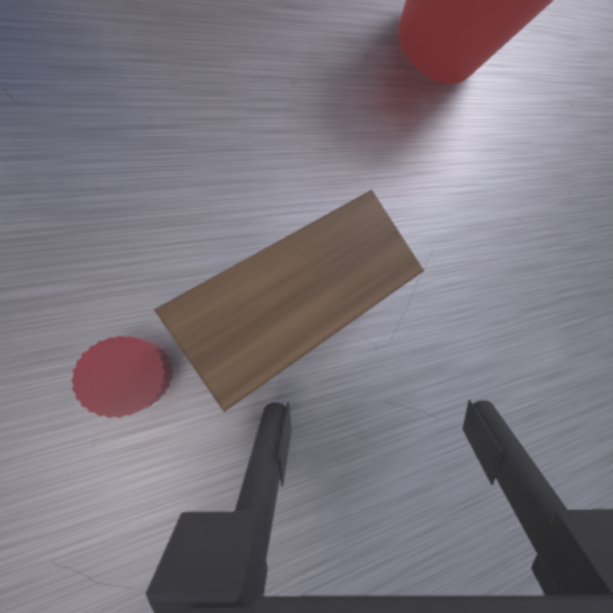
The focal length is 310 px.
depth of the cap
12 cm.
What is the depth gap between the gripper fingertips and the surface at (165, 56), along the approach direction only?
10 cm.
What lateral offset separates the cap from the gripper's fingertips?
Left: 10 cm.
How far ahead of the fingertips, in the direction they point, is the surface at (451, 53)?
13 cm.
